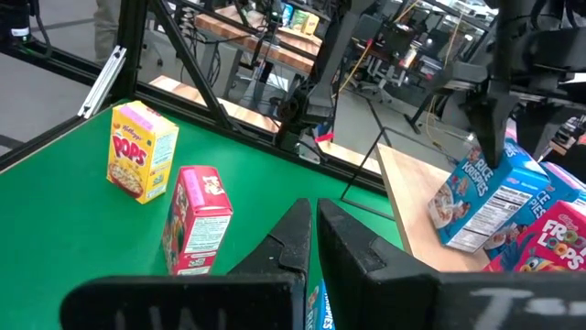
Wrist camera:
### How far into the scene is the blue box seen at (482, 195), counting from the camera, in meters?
About 0.322 meters from the camera.

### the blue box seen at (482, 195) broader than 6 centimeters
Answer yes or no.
yes

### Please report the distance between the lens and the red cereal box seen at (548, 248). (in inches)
It's about 10.2 inches away.

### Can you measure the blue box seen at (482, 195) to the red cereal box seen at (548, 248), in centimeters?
Somewhere around 7.6 centimeters.

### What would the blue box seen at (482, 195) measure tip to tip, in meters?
That's around 0.131 meters.

